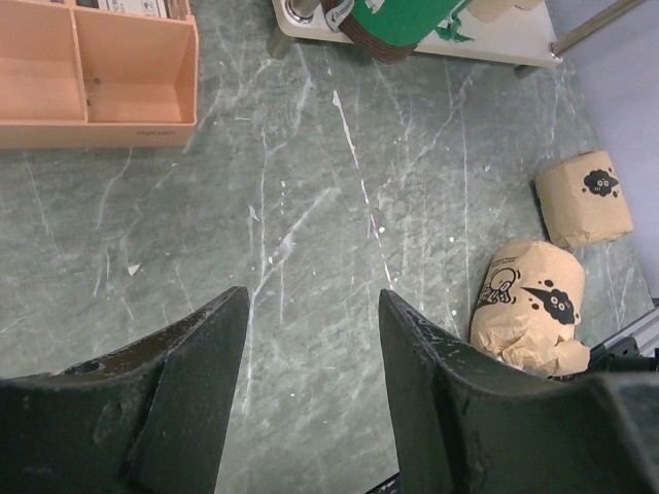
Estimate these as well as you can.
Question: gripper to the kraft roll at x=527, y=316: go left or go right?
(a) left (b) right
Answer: (b) right

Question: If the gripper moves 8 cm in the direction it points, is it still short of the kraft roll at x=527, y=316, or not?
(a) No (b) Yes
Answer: (b) Yes

